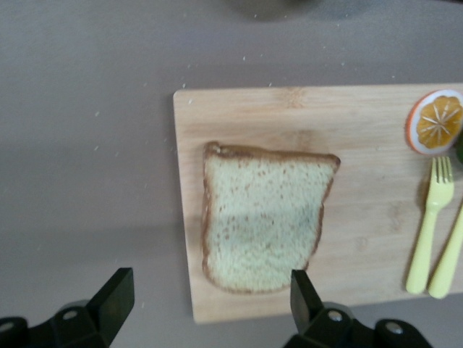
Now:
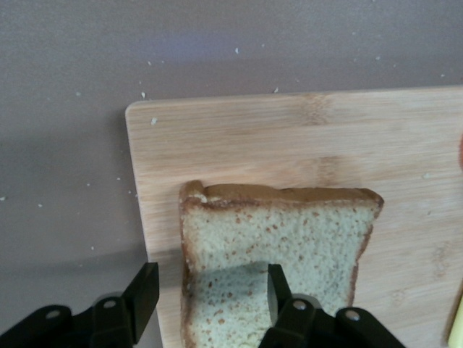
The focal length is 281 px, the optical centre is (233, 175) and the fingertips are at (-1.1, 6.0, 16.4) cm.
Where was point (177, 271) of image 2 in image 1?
[199, 204]
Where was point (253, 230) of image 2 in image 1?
[249, 174]
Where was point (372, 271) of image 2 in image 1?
[341, 219]
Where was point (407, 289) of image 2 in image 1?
[369, 237]
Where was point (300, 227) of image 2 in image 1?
[281, 174]
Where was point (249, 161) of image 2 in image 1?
[249, 130]
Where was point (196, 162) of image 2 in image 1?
[215, 129]
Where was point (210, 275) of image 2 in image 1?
[221, 202]
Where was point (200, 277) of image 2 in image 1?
[213, 203]
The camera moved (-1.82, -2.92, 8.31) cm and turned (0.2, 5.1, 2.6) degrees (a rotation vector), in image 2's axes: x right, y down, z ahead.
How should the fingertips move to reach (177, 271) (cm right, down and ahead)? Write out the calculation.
In image 1: (199, 204)
Lens distortion: small
With the camera's turn undone = (199, 204) rotated by (-0.2, -5.1, -2.6) degrees = (175, 208)
Shift in y = 208 - 271 = -63 px
Pixels from centre = 208 - 175 = 33 px
Depth = (focal length * move down - pixels from centre * move ahead) / shift = (281 * (-2.92) - 33 * 8.31) / (-63) = (-820.52 - 274.23) / (-63) = -1094.75 / (-63) = 17.4 cm
Right of the camera = (x - centre x) * depth / focal length = (177 - 233) * 17.4 / 281 = -3.5 cm
Down from the camera = (y - centre y) * depth / focal length = (271 - 175) * 17.4 / 281 = 5.9 cm
Offset = (right, down, depth) - fingertips = (-3.5, 5.9, 17.4) - (-1.1, 6.0, 16.4) = (-2.4, -0.1, 1.0) cm
Between the fingers? maybe
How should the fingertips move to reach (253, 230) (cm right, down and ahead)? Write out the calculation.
In image 1: (249, 174)
Lens distortion: small
With the camera's turn undone = (249, 174) rotated by (-0.2, -5.1, -2.6) degrees = (224, 175)
Shift in y = 175 - 230 = -55 px
Pixels from centre = 175 - 175 = 0 px
Depth = (focal length * move down - pixels from centre * move ahead) / shift = (281 * (-2.92) - 0 * 8.31) / (-55) = (-820.52 - 0) / (-55) = -820.52 / (-55) = 14.9 cm
Right of the camera = (x - centre x) * depth / focal length = (253 - 233) * 14.9 / 281 = 1.1 cm
Down from the camera = (y - centre y) * depth / focal length = (230 - 175) * 14.9 / 281 = 2.9 cm
Offset = (right, down, depth) - fingertips = (1.1, 2.9, 14.9) - (-1.1, 6.0, 16.4) = (2.2, -3.1, -1.5) cm
Between the fingers? no
